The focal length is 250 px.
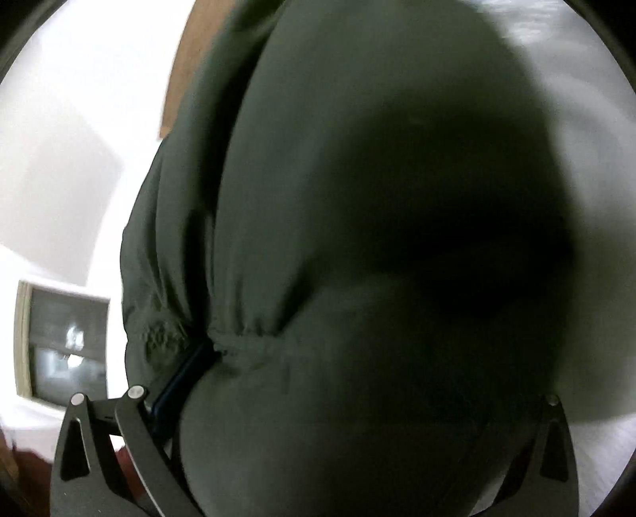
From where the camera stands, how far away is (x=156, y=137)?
1.30 metres

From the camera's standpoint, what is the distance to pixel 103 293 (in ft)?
3.82

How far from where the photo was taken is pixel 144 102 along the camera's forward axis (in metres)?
1.01

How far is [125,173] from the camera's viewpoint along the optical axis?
4.400 ft

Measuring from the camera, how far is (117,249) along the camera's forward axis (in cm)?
127.6

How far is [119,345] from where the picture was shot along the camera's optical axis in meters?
1.15

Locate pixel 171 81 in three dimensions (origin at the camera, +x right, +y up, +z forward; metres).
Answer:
(-0.820, 1.079, 0.923)

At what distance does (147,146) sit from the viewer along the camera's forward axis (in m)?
1.36

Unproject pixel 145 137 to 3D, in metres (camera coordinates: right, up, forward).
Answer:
(-1.218, 0.945, 1.272)

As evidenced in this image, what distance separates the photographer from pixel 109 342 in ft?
3.62

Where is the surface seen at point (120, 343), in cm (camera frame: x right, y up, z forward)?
(-123.6, -47.5, 115.1)

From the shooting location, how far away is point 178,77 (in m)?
0.91
